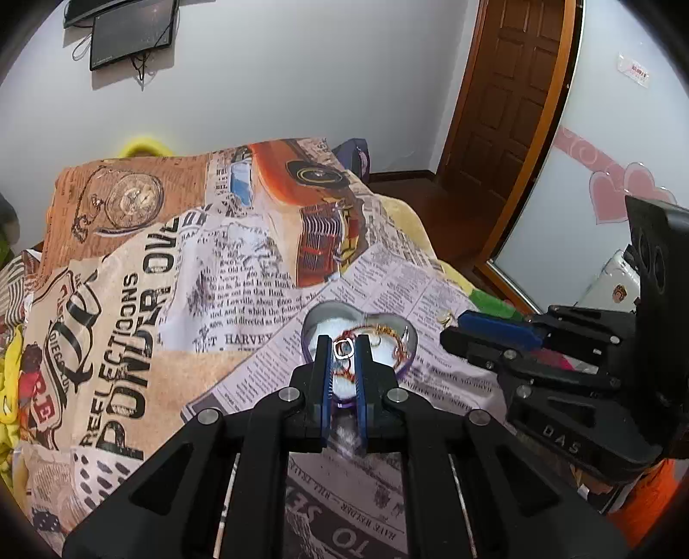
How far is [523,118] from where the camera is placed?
3.833 ft

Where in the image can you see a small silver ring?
(343, 347)

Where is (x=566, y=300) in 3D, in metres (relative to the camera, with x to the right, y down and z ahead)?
(0.977, 0.104, 0.861)

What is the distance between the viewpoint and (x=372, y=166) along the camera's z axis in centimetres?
173.6

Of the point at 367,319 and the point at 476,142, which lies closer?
the point at 367,319

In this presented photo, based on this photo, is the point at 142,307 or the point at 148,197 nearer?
the point at 142,307

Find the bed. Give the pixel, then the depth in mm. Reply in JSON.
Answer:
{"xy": [181, 275], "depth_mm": 242}

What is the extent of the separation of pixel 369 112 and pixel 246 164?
3.841 feet

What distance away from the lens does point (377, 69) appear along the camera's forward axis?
1196mm

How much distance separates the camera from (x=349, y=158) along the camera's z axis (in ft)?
4.327

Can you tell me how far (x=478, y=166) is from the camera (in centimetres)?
163.3

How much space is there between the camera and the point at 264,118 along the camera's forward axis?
1.124 m

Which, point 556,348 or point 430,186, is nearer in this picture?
point 556,348

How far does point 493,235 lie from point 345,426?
3.907ft

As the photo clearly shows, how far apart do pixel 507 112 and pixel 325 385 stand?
76.70 inches

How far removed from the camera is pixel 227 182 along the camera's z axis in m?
0.556

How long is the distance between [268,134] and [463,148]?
1.395 metres

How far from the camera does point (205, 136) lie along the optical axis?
1015 millimetres

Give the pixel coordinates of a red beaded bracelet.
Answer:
(388,333)

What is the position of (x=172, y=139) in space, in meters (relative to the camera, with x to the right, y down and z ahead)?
(-0.813, -0.650, 0.927)
